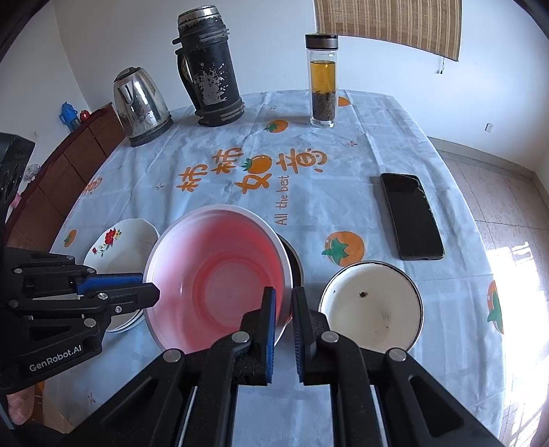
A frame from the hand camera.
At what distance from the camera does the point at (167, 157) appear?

Depth: 47.2 cm.

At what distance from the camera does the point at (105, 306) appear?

Depth: 9.3 cm.

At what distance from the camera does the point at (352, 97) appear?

Depth: 56.6 cm.

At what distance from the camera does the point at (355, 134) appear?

Depth: 42.9 cm.

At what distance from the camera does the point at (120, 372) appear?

Depth: 19.3 cm.

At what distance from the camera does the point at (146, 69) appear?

Depth: 141.0 cm.

